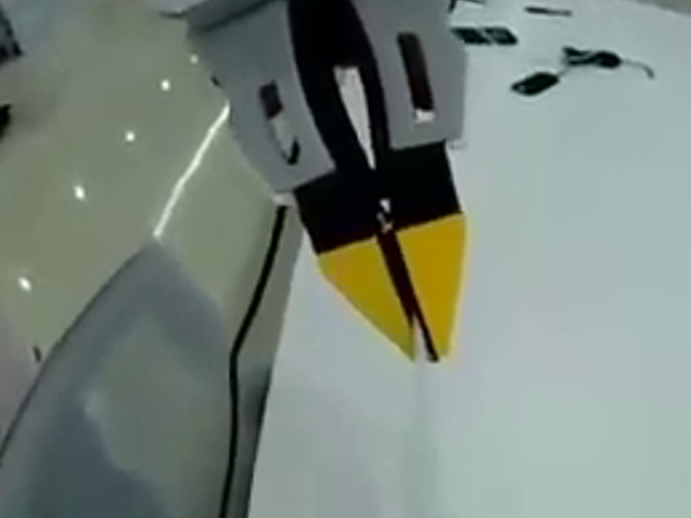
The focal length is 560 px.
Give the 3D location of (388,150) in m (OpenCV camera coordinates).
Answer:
(0.012, -0.033, 0.168)

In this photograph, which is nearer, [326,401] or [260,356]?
[326,401]

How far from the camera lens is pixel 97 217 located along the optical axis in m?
2.152

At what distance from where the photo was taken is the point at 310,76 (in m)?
0.170

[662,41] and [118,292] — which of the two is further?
[662,41]

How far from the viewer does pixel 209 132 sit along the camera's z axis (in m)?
2.579

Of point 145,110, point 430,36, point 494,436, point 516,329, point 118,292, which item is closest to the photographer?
point 430,36

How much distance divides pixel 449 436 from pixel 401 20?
363mm

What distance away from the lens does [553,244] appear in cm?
60.9

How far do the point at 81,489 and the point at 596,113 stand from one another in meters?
0.883

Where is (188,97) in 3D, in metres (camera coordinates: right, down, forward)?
(-0.856, -0.871, 2.861)

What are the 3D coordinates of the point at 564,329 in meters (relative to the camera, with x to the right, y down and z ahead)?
(0.212, 0.067, 0.516)

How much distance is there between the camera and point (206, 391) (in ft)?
1.503

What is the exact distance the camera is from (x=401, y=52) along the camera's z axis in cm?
16.0

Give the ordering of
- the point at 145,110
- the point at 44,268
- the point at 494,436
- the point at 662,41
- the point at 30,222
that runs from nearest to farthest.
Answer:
the point at 494,436, the point at 662,41, the point at 44,268, the point at 30,222, the point at 145,110

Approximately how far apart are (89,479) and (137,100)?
2.914 meters

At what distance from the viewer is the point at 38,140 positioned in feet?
8.769

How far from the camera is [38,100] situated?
3.048 meters

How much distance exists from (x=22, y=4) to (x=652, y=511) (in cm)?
582.6

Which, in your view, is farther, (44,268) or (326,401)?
(44,268)

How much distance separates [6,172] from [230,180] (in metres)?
1.278

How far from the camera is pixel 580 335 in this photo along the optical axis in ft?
1.677

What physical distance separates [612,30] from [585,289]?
3.166 ft
